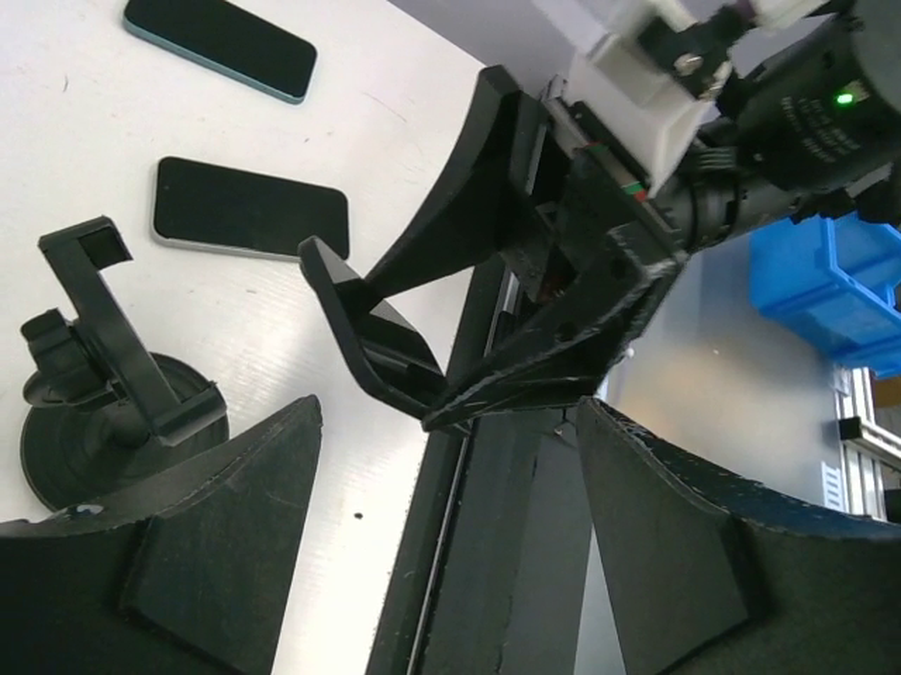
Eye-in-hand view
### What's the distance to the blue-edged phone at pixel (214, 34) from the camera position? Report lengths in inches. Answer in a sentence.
Along the camera's viewing axis, the blue-edged phone at pixel (214, 34) is 18.0 in out.

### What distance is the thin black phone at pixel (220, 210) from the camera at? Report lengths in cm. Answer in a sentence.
The camera sees the thin black phone at pixel (220, 210) at a depth of 41.4 cm.

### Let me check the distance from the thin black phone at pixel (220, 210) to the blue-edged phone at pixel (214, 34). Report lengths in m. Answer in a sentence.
The thin black phone at pixel (220, 210) and the blue-edged phone at pixel (214, 34) sit about 0.166 m from each other.

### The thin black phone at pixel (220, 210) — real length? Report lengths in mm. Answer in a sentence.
The longest measurement of the thin black phone at pixel (220, 210) is around 142 mm.

